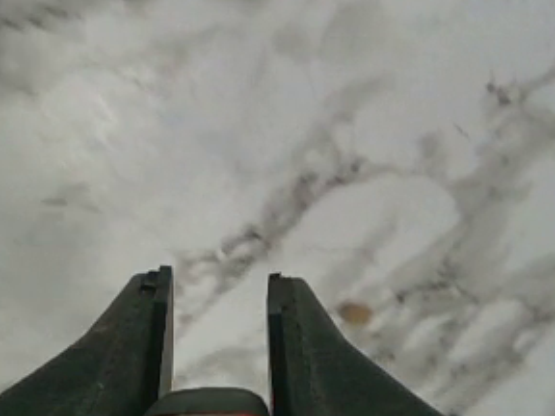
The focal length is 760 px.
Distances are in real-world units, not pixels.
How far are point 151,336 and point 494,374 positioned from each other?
29.1 centimetres

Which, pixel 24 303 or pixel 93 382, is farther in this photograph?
pixel 24 303

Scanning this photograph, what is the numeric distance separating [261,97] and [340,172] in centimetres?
4.6

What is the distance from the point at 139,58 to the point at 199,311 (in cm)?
9.5

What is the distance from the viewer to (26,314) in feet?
0.805

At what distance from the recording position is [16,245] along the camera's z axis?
0.236 m

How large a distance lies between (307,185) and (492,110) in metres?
0.087

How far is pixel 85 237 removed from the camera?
24.6 cm

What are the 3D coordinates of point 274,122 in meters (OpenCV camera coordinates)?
(-0.001, -0.030, 0.263)

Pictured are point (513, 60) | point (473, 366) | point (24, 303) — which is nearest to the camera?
point (24, 303)

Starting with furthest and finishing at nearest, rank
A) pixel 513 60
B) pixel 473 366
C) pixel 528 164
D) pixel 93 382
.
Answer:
pixel 473 366
pixel 528 164
pixel 513 60
pixel 93 382

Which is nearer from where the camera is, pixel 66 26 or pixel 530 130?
pixel 66 26

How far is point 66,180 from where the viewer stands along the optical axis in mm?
236

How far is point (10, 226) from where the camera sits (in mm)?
233

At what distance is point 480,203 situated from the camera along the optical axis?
322mm

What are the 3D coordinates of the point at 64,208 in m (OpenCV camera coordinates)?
(-0.068, 0.000, 0.239)

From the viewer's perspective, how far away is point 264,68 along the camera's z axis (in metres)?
0.254

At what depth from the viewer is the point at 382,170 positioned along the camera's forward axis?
292 mm

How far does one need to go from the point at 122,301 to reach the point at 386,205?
186mm

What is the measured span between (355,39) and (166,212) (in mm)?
90

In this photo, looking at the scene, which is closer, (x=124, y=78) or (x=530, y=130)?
(x=124, y=78)

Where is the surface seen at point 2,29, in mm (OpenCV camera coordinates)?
(-78, -51, 211)

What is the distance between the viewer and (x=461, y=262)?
0.330 metres
